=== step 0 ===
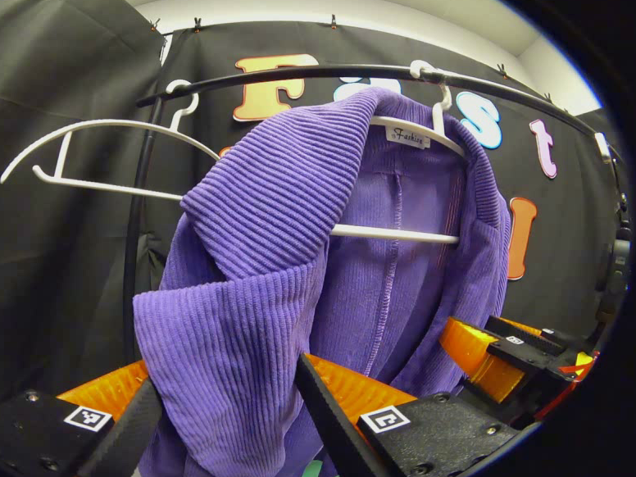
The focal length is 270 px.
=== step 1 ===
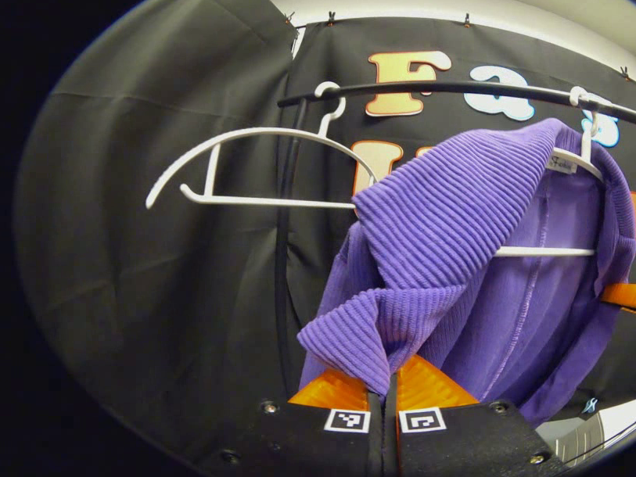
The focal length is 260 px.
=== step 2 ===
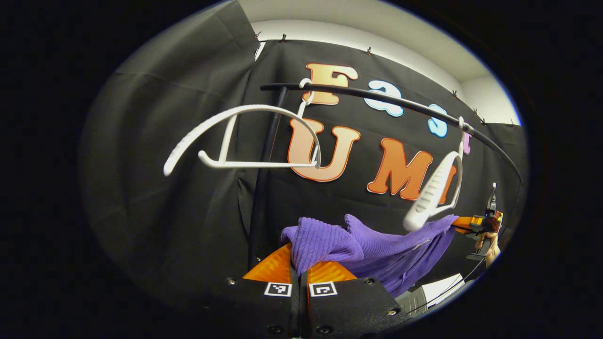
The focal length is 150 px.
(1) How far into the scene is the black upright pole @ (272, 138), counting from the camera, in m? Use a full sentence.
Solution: Seen from the camera, the black upright pole @ (272, 138) lies at a depth of 0.263 meters.
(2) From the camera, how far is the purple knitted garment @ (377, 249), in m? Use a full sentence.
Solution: The distance from the camera to the purple knitted garment @ (377, 249) is 0.118 meters.
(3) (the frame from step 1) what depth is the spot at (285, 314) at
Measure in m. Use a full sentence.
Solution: The camera sees the spot at (285, 314) at a depth of 0.378 meters.
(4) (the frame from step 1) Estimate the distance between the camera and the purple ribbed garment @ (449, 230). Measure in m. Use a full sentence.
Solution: Looking through the camera, the purple ribbed garment @ (449, 230) is about 0.098 meters away.
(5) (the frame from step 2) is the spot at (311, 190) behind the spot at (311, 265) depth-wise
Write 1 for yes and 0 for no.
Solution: 1
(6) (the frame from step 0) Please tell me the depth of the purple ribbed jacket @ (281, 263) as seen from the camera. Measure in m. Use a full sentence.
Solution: From the lens, the purple ribbed jacket @ (281, 263) is about 0.118 meters away.
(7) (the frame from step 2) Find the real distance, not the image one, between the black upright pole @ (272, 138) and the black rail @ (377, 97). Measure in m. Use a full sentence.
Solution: The estimated distance from the black rail @ (377, 97) to the black upright pole @ (272, 138) is 0.205 meters.
